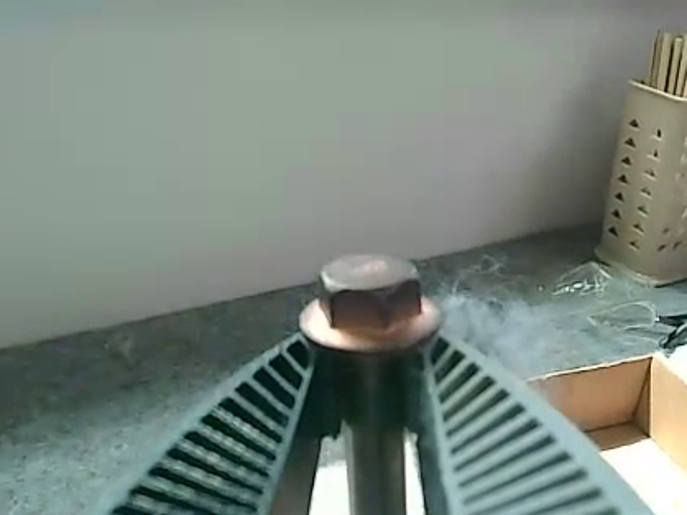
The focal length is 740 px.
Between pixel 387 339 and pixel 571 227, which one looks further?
pixel 571 227

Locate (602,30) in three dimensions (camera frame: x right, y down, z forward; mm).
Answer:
(217, -190, 601)

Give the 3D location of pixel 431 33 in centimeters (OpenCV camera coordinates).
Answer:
(6.4, -16.2, 52.8)

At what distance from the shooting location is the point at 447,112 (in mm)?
567

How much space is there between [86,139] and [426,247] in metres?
0.286

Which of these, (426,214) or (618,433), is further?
(426,214)

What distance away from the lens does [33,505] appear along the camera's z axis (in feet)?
1.239

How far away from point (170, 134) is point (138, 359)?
14.4 cm

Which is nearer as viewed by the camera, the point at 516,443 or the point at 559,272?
the point at 516,443

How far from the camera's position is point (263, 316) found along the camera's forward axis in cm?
53.6

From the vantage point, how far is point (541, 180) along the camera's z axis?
0.649m

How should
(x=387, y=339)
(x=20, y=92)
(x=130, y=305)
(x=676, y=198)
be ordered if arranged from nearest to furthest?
(x=387, y=339), (x=20, y=92), (x=130, y=305), (x=676, y=198)

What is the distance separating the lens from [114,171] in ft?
1.547

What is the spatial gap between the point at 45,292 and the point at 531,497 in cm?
45.4

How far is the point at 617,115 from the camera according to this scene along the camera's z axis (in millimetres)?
656

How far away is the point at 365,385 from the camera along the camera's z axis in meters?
0.110

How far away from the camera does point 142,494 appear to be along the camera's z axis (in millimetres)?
93

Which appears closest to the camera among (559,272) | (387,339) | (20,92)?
(387,339)

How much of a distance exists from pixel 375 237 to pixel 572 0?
0.246 m

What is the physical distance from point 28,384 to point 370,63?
0.300 metres

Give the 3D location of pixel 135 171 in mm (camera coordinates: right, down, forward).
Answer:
(-131, -54, 477)

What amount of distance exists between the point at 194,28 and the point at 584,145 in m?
0.371

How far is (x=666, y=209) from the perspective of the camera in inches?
22.55
